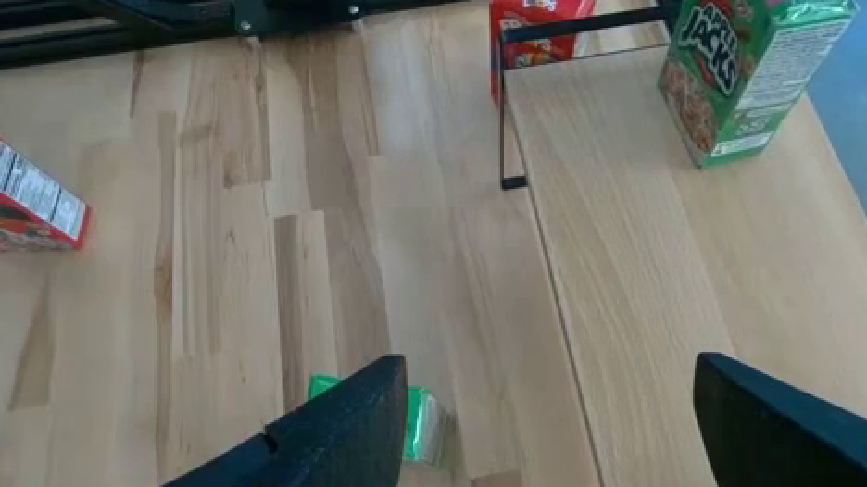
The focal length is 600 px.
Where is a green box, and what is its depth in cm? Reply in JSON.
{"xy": [767, 13], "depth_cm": 27.2}
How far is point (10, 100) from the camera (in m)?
0.580
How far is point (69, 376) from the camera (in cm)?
47.6
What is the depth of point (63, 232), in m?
0.495
